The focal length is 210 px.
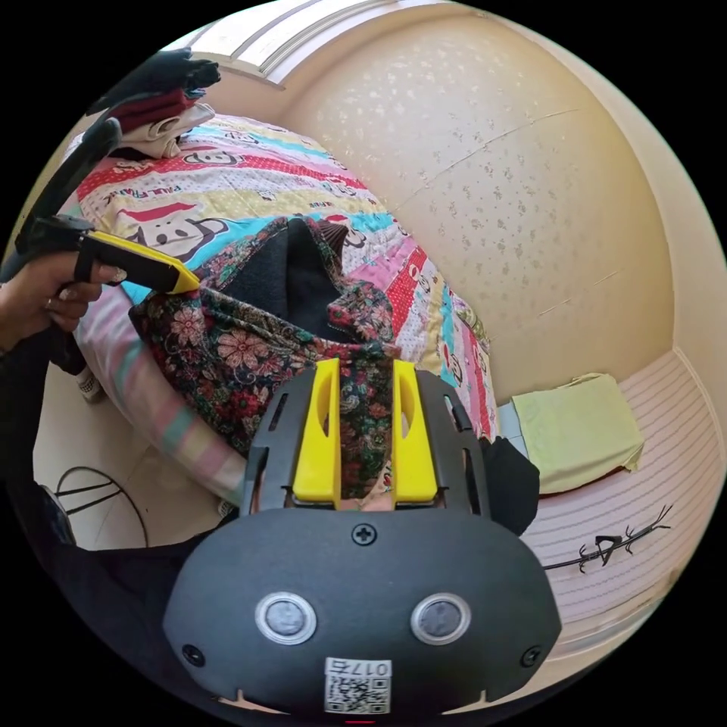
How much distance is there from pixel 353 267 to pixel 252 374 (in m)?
0.55

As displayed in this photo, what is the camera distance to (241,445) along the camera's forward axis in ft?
0.60

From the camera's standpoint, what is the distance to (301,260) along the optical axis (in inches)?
11.63

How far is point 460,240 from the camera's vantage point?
4.425 ft

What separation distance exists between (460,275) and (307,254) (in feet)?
5.33

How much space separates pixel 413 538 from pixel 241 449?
19.9 centimetres

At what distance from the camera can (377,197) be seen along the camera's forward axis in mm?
1311

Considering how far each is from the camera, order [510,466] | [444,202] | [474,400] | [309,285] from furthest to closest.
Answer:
[444,202], [474,400], [510,466], [309,285]

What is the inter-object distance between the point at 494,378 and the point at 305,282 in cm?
226.7

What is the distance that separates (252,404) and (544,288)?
2117mm

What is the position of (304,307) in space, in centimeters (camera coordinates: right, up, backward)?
(-7.7, 8.4, -27.0)

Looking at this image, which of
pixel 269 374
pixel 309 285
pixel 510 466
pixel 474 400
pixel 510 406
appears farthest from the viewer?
pixel 510 406

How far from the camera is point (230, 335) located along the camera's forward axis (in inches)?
6.71

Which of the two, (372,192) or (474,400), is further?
(372,192)

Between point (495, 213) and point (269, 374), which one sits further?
point (495, 213)

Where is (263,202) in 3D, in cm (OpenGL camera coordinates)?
(-25.9, 43.6, -41.4)

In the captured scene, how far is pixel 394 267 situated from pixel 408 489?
0.99 metres

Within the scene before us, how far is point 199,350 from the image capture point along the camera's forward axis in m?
0.17

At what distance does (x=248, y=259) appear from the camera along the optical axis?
0.21m

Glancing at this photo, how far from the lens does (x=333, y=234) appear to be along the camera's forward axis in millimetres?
324

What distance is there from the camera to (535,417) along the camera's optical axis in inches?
66.43

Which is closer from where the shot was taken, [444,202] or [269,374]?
[269,374]

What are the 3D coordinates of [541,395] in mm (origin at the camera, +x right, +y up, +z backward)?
(1942, -273, -1798)
